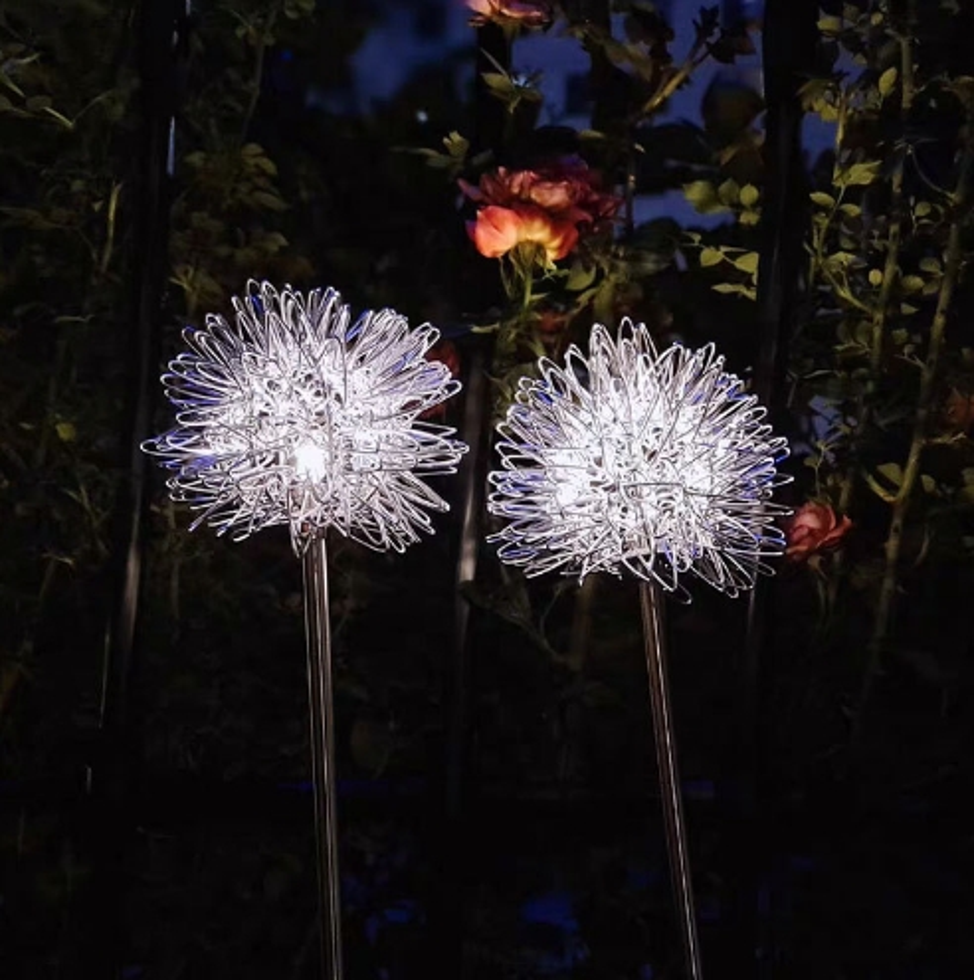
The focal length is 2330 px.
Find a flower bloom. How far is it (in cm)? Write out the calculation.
Pixel: (551, 193)
Endpoints: (462, 181), (620, 202)
Apparent span = sqrt((620 - 462)^2 + (202 - 181)^2) = 159 px
Real span: about 8.9 cm
Depth = focal length * real span / apparent span = 2330 * 8.9 / 159 = 130.4 cm
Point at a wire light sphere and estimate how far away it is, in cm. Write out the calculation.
Pixel: (309, 420)
Endpoints: (167, 392), (464, 448)
Apparent span = sqrt((464 - 167)^2 + (448 - 392)^2) = 302 px
Real span: about 14.4 cm
Depth = focal length * real span / apparent span = 2330 * 14.4 / 302 = 111.1 cm
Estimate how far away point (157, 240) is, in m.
1.38
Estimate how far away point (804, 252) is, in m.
1.40
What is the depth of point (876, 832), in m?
1.38
